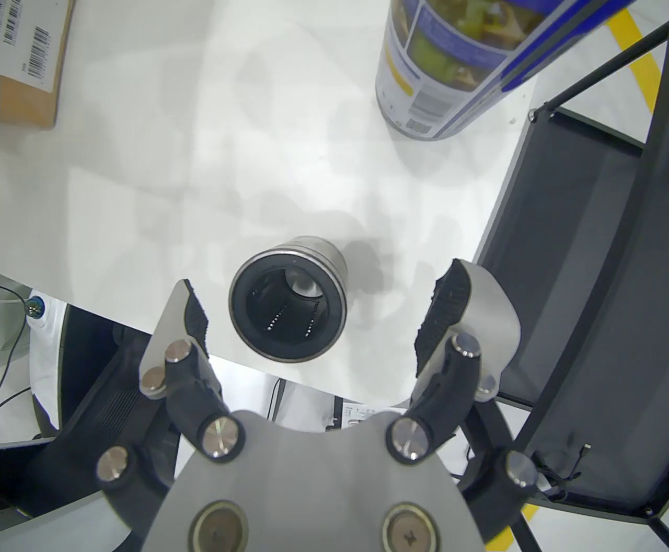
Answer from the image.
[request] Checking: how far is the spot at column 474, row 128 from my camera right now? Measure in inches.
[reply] 6 inches
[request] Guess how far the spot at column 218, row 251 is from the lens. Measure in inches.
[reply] 7 inches
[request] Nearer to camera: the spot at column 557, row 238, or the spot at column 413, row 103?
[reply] the spot at column 413, row 103
